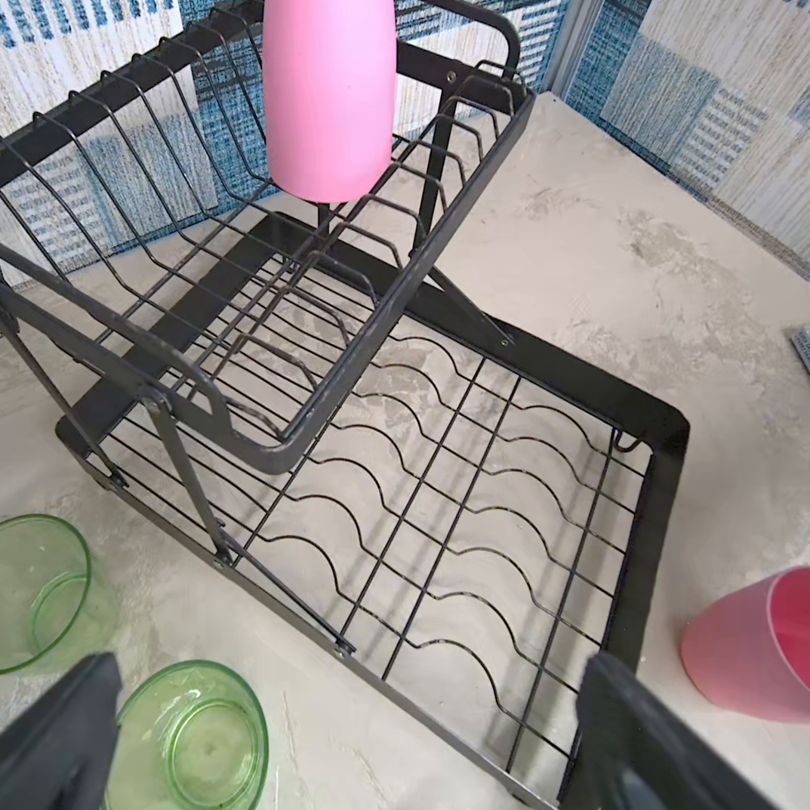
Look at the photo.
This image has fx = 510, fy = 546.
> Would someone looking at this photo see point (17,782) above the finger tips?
No.
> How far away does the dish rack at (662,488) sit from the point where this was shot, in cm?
40.3 centimetres from the camera.
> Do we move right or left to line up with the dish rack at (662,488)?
Right, no doubt.
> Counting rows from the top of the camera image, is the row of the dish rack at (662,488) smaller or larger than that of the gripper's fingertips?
The row number is smaller for the dish rack at (662,488).
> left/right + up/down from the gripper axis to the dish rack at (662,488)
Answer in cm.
It's 24.9 centimetres to the right and 15.6 centimetres down.
